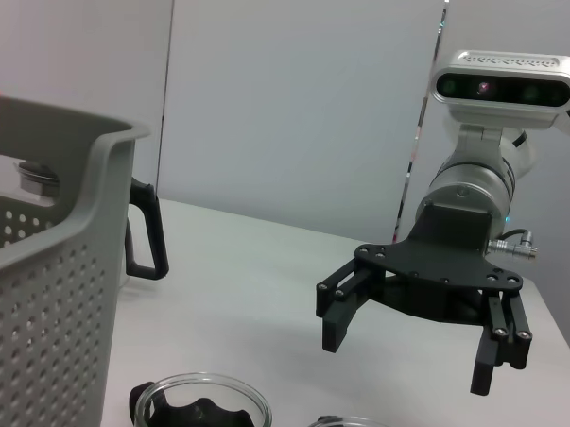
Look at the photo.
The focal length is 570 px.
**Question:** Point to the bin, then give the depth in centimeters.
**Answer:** x=44, y=275, 24.4 cm

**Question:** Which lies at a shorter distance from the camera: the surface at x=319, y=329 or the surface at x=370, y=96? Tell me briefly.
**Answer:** It looks like the surface at x=319, y=329 is nearer.

